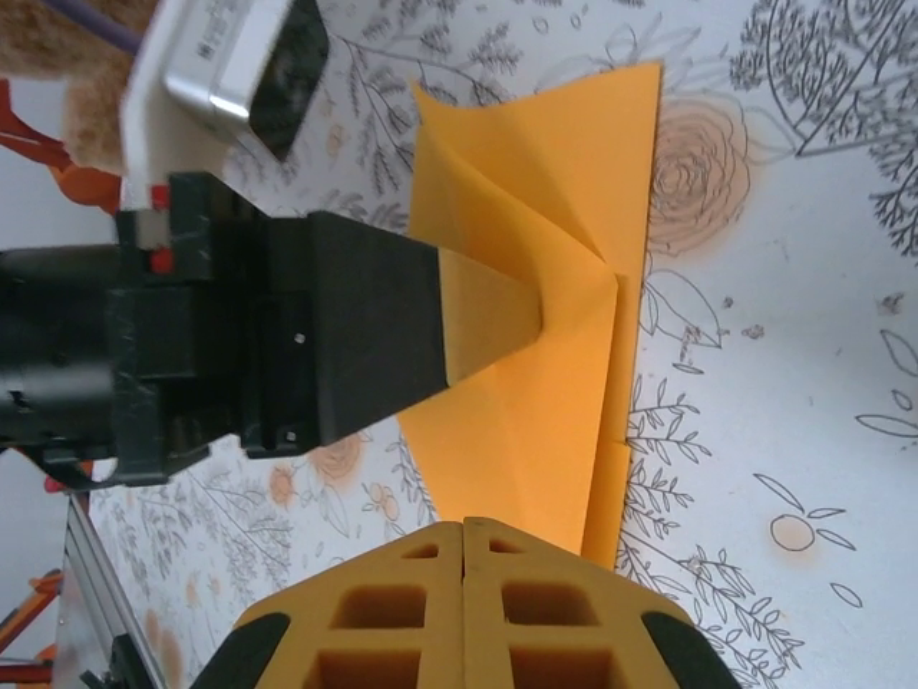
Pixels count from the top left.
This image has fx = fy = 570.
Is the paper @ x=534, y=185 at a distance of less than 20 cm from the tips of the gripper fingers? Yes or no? yes
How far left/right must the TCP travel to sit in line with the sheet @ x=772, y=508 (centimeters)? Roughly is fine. Compared with the fingertips, the sheet @ x=772, y=508 sits off to the side by 7 cm right.
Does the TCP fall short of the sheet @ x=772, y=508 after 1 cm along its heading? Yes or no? yes
